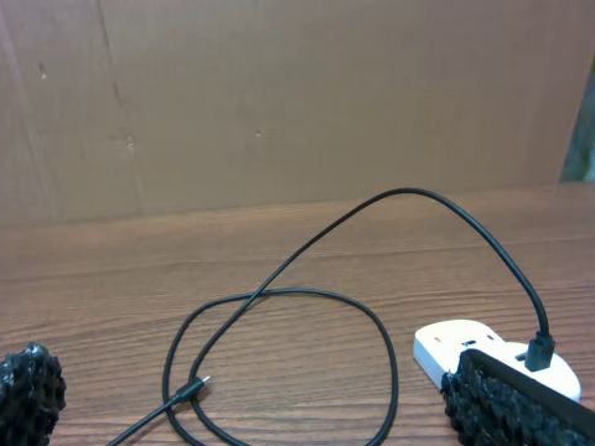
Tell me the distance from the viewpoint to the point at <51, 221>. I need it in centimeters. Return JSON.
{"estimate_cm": 61.3}
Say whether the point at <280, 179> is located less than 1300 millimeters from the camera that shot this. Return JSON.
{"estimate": true}
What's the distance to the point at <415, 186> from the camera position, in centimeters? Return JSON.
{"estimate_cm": 64.9}
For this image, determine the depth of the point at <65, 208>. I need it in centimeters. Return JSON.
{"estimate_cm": 60.7}
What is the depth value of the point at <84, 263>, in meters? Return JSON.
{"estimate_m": 0.494}
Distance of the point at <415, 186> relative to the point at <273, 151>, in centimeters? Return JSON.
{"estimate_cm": 23.1}
